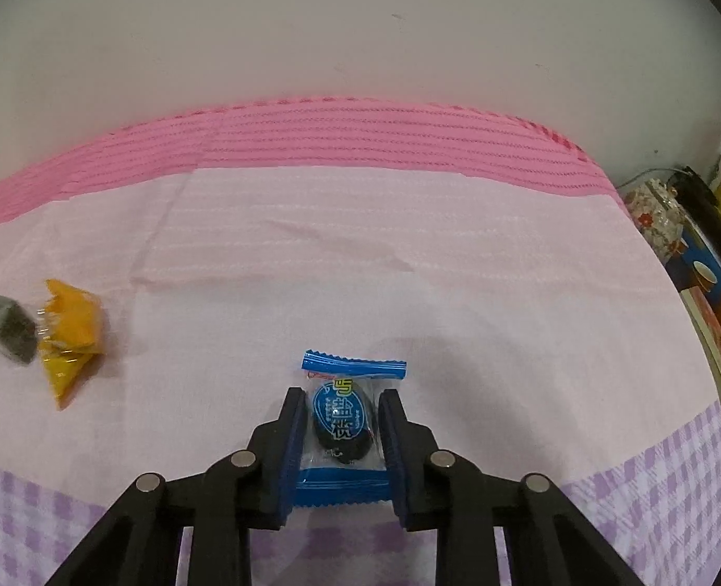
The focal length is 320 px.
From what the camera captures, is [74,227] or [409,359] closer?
[409,359]

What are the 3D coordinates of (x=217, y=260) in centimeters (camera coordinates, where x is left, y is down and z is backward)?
(7.8, -1.9, -16.5)

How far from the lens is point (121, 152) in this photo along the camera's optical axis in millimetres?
247

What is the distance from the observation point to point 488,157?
0.876 feet

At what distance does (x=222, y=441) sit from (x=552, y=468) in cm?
14.2

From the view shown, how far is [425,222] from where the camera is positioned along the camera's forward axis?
199mm

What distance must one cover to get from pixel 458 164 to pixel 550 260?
114 mm

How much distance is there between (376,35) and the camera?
259mm

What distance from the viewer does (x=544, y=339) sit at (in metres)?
0.153

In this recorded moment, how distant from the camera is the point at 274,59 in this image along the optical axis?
26.7 cm

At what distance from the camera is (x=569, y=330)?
0.158 m

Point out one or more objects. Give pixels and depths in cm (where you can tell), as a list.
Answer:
- pale pink tablecloth [396, 253]: 17.9 cm
- cluttered shelf [709, 273]
- grey cube-shaped wrapped snack [5, 327]
- orange wrapped snack [68, 337]: 9.8 cm

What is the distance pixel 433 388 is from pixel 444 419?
15 millimetres

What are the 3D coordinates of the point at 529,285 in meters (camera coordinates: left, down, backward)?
(-0.102, -0.006, -0.176)

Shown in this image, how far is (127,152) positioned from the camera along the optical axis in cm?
24.7

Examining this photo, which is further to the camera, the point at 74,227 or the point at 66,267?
the point at 74,227

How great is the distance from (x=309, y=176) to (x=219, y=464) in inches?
7.90

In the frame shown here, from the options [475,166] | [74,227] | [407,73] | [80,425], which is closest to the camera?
[80,425]
